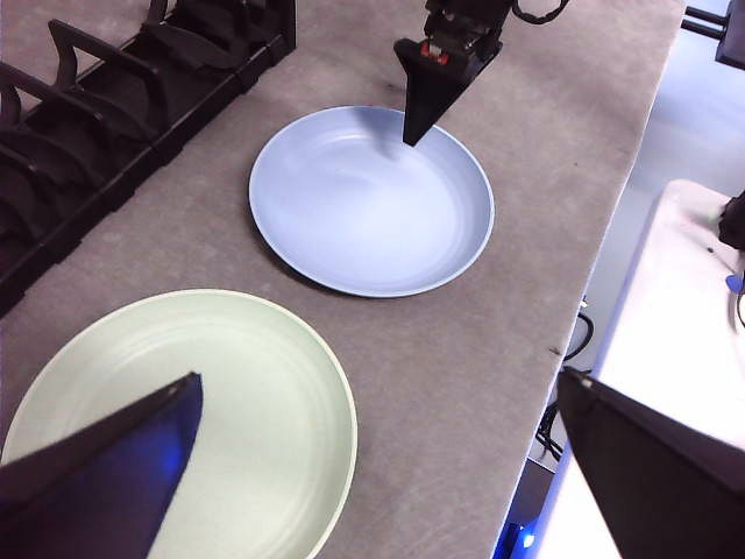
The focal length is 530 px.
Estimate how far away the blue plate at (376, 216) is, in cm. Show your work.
Physical span ≈ 20.0 cm
Edges: (259, 156), (482, 248)
Span in the image = √((482 - 259)² + (248 - 156)²) = 241 px
Depth = focal length · physical span / span in the image = 530 · 20.0 / 241 = 44.0 cm
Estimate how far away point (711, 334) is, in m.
0.427
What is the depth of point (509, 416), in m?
0.371
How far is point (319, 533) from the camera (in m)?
0.065
